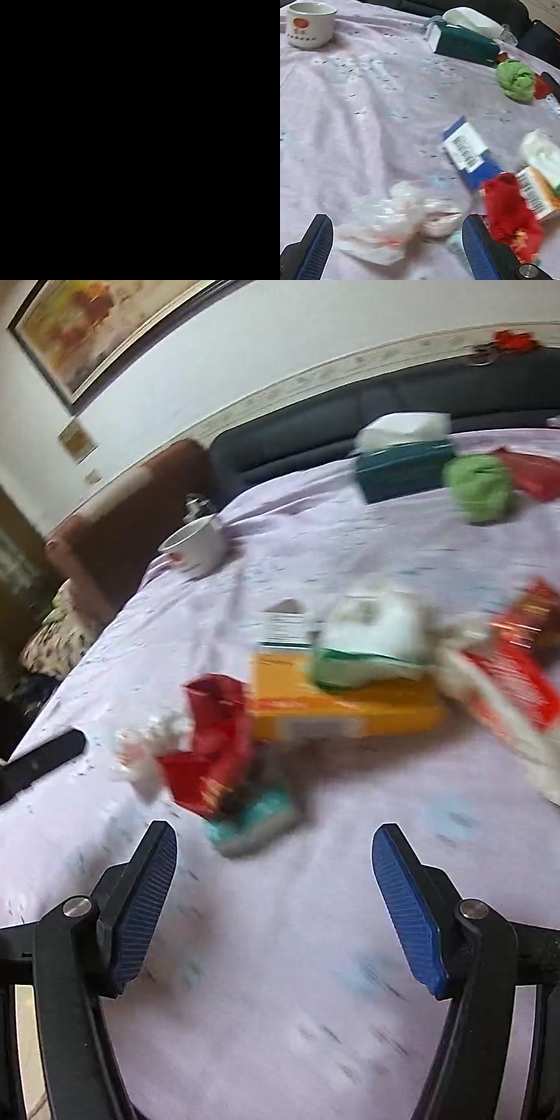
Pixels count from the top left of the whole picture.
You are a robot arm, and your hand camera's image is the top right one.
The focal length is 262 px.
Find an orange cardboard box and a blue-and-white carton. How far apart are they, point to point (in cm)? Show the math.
Orange cardboard box: pixel (538, 193), depth: about 19.1 cm
Blue-and-white carton: pixel (468, 153), depth: about 24.9 cm
Gap in the image plane: about 5.7 cm
Depth gap = 24.9 - 19.1 = 5.8 cm
Distance = sqrt(gap in the image plane^2 + depth gap^2) = sqrt(5.7^2 + 5.8^2) = 8.1 cm
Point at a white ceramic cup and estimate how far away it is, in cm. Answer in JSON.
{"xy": [311, 24], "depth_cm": 35.5}
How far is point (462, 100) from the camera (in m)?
0.387
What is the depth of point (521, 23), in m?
1.338
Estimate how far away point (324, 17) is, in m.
0.362
